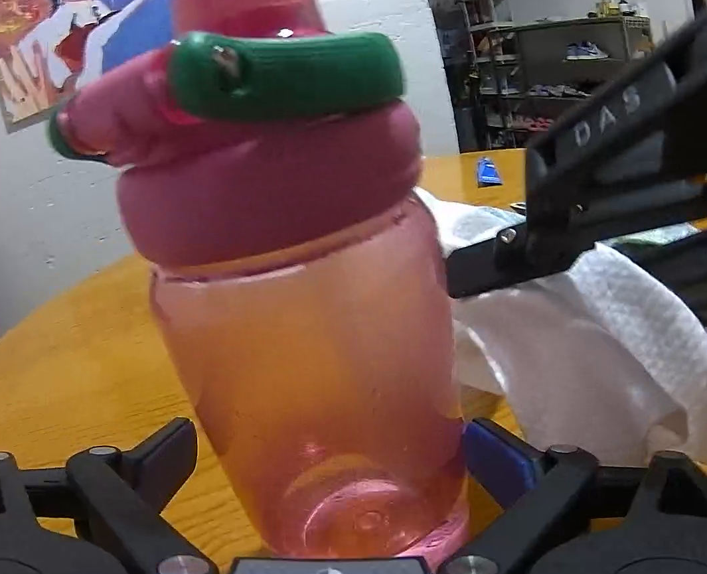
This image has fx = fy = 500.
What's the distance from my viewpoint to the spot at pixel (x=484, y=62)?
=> It's about 332 centimetres away.
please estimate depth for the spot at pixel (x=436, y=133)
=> I'd estimate 183 centimetres.
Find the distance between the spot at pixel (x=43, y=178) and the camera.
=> Roughly 136 centimetres.
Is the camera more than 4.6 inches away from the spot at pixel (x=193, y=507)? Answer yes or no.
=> Yes.
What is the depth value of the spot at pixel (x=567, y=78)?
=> Its depth is about 272 centimetres.
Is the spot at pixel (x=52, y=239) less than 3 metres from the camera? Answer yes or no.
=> Yes.
